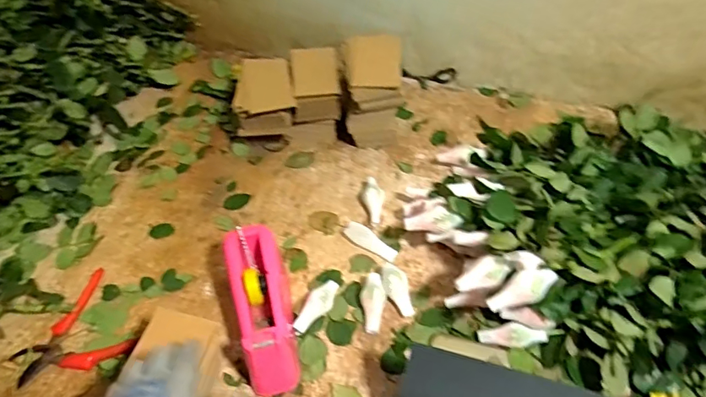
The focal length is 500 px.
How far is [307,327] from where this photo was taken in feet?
2.288

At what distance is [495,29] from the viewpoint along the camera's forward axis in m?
0.995

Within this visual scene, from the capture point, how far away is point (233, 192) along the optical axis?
2.853 feet

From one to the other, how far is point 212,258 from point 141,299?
0.117 metres

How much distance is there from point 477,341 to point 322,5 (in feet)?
2.372

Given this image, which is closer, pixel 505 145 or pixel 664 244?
pixel 664 244

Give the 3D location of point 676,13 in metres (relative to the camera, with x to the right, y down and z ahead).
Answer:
(0.543, -0.310, 0.834)

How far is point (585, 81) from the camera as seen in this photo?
3.149 ft

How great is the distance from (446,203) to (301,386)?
32.0cm

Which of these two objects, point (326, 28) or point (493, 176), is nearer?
point (493, 176)

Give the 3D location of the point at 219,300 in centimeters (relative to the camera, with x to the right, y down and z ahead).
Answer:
(-19.7, 15.0, 73.1)

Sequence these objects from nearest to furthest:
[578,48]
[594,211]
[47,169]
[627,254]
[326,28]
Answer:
[627,254], [594,211], [47,169], [578,48], [326,28]

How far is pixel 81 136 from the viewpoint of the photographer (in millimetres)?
948

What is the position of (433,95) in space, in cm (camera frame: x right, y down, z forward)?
(16.8, -21.3, 103.3)

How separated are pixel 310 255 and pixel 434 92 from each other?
0.470 m

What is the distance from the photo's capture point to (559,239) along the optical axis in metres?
0.675

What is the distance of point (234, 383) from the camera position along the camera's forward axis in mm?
654

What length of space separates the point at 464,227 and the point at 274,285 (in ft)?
0.914

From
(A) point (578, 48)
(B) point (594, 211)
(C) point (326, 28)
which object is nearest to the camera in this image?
(B) point (594, 211)

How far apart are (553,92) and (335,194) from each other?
1.652 ft

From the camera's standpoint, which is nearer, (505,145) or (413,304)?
(413,304)

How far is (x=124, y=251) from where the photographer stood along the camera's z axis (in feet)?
2.584

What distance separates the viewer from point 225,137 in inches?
37.65
